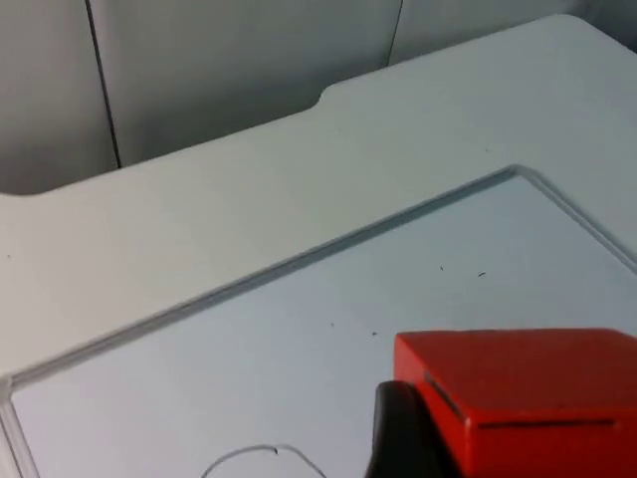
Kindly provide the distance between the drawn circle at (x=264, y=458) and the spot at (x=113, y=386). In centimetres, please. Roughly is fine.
approx 13 cm
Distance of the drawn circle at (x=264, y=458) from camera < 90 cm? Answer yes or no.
yes
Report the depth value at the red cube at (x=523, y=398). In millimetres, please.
Looks like 97 mm.
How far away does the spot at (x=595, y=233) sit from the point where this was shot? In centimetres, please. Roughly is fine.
Close to 66 cm.
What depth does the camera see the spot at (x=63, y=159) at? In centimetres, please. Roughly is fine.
The spot at (x=63, y=159) sits about 68 cm away.
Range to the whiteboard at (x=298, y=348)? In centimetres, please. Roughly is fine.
It's roughly 52 cm from the lens.
